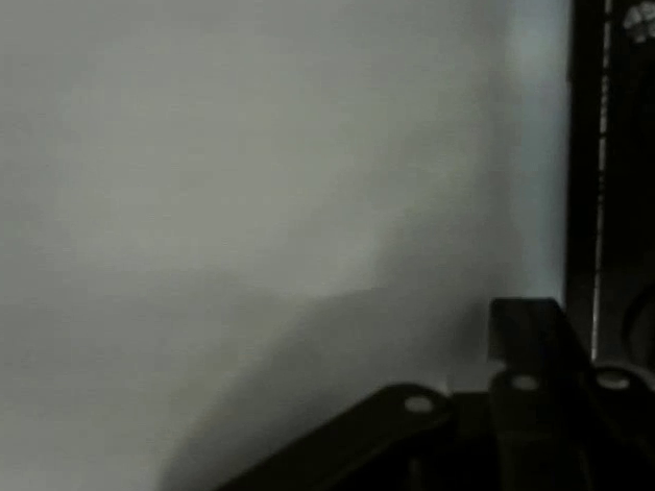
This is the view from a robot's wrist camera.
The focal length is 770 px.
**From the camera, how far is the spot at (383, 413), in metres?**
0.117 metres.

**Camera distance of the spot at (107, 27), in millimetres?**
82 millimetres.

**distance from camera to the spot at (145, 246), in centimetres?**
9.0 centimetres.

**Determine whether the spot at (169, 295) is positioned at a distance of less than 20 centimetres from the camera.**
Yes.

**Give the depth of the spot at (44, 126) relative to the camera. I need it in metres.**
0.078 metres.

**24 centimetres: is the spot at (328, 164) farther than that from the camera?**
No.

